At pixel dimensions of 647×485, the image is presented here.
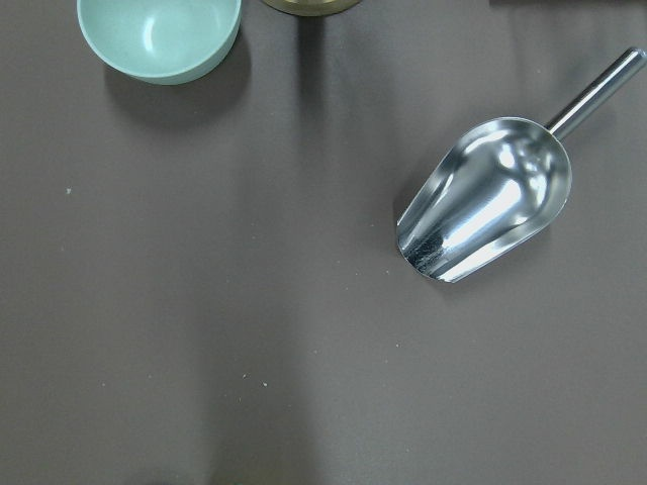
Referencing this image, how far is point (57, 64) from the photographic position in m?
0.433

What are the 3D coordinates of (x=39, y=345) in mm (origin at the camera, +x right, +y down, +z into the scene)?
(-251, 92, 410)

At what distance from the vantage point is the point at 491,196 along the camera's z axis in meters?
0.383

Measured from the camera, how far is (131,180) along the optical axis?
0.420 m

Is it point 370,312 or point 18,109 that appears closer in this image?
point 370,312

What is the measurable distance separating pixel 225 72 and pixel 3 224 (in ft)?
0.800

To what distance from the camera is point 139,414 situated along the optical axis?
1.318 ft

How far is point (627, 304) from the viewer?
0.395 meters

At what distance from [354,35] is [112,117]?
232 millimetres

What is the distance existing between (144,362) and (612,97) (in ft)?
1.545

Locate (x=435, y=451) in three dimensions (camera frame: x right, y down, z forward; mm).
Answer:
(92, 176, 390)

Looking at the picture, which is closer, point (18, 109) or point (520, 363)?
point (520, 363)

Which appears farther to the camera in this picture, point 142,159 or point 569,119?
point 142,159

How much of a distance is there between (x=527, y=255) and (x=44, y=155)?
43.9 cm

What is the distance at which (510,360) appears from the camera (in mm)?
394

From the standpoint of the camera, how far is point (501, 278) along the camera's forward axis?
0.400 m

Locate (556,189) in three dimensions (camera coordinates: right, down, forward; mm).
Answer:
(184, -41, 372)

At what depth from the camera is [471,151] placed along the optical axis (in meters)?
0.382

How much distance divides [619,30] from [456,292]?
0.277 metres

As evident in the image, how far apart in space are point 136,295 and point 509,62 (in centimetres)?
39.0

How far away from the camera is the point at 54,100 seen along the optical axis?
43.0 cm
